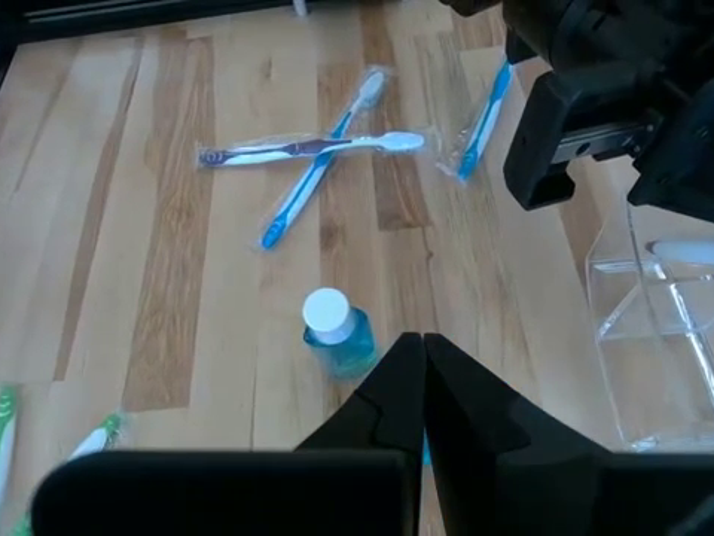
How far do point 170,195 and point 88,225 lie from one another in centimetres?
6.8

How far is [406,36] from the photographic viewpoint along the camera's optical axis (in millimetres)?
451

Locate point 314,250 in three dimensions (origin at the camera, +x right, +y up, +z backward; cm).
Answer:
(-3.1, 1.2, -35.3)

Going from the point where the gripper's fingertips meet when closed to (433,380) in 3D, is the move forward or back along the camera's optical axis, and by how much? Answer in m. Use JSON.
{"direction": "back", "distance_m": 0.026}

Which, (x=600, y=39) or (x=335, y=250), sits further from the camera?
(x=335, y=250)

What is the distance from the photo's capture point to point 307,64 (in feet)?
1.476

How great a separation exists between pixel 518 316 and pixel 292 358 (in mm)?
150

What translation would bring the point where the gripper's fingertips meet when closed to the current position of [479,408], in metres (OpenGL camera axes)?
(0.003, -0.001, 0.040)

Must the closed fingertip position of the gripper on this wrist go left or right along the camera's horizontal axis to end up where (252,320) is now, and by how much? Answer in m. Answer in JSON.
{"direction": "left", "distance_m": 0.087}

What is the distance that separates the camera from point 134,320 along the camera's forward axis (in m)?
0.346

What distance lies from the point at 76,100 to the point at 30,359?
0.846 feet

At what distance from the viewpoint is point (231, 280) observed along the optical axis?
350mm

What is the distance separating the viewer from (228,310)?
340mm

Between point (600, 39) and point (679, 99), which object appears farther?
point (600, 39)

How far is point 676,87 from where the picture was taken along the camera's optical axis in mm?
161

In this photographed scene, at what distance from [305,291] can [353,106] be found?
6.56 inches

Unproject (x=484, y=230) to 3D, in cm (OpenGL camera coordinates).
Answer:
(9.1, 2.7, -34.3)

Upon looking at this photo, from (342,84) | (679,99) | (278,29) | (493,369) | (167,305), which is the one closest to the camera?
(679,99)

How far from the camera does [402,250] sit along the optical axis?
344 mm

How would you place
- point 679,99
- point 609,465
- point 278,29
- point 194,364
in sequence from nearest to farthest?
point 609,465, point 679,99, point 194,364, point 278,29

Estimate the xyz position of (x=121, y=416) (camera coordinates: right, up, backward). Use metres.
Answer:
(-0.151, -0.095, -0.314)

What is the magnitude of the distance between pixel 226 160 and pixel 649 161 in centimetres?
31.6

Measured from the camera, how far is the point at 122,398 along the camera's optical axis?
0.319 metres

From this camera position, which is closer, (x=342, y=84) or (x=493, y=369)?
(x=493, y=369)

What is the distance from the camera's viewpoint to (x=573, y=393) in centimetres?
28.2

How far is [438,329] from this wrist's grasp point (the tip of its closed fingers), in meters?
0.209

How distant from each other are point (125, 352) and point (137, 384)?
0.027 meters
